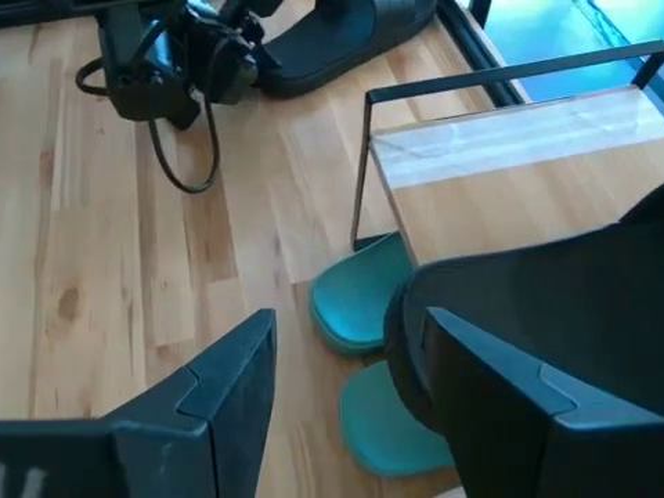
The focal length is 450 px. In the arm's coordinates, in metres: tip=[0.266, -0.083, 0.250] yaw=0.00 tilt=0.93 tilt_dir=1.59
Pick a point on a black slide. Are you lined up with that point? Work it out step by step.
Black slide: at (581, 305)
Going straight down, the gripper lands at: (334, 468)
Gap right in the picture ≈ 0.112 m
Gap up in the picture ≈ 0.047 m
Picture right, in the arm's axes = (cos(yaw), sin(yaw)) = (cos(0.00), sin(0.00)) = (1.000, 0.000)
Picture up, in the arm's axes = (-sin(yaw), cos(yaw)) = (0.000, 1.000)
Move = gap right · picture right + gap up · picture up = 0.112 · (1.000, 0.000) + 0.047 · (0.000, 1.000) = (0.112, 0.047) m
New position = tip + move = (0.266, -0.083) + (0.112, 0.047) = (0.378, -0.036) m
Distance to move = √(0.112² + 0.047²) = 0.121 m
Lined up (within 0.02 m)? 0.121 ≥ 0.02, so no
